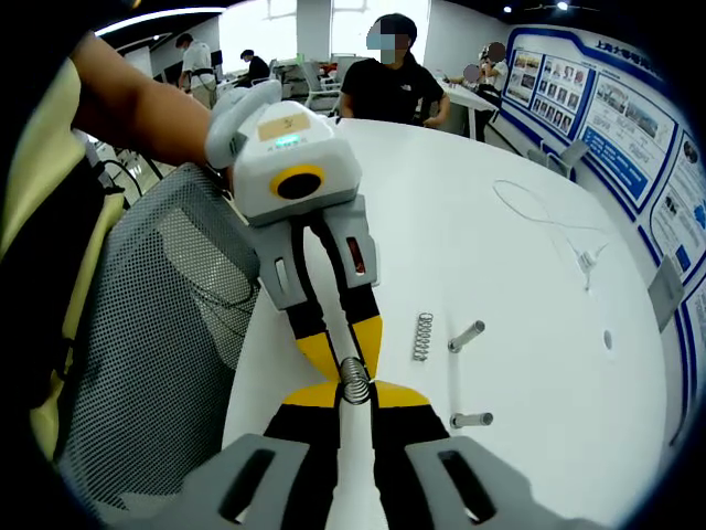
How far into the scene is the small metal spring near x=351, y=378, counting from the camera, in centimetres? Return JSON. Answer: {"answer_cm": 13.0}
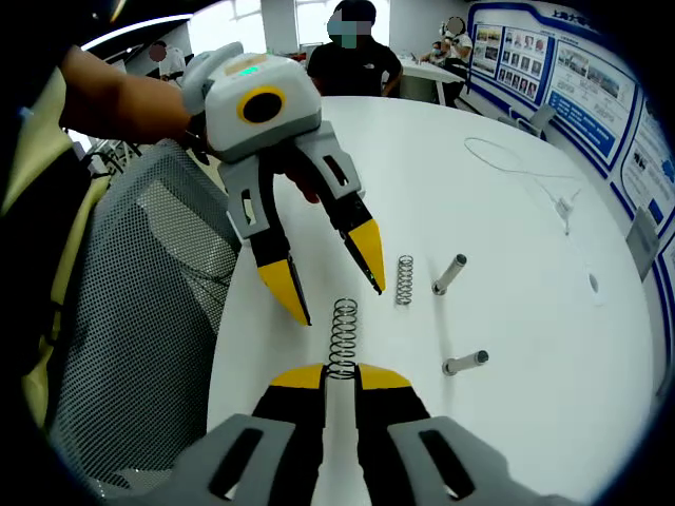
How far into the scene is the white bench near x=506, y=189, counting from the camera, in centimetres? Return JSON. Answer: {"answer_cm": 32.2}
